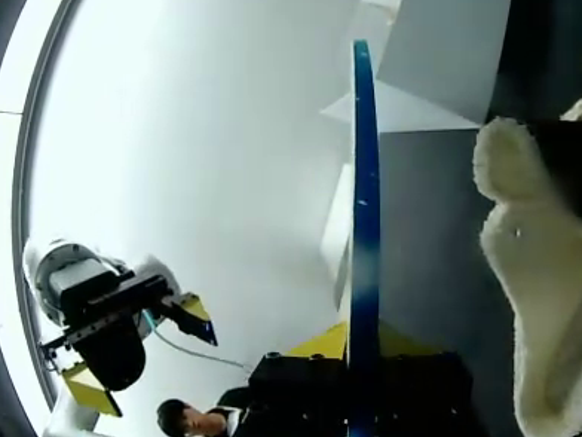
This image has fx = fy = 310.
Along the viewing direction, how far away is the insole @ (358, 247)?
9.4 cm.
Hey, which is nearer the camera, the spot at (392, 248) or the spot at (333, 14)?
The spot at (392, 248).
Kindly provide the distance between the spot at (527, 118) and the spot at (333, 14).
143.0 cm.
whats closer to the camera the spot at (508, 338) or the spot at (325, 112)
The spot at (508, 338).
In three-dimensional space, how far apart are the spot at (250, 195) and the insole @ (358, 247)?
145.3 cm.
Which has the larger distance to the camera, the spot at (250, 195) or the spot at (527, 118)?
The spot at (250, 195).
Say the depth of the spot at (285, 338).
173.1 cm.
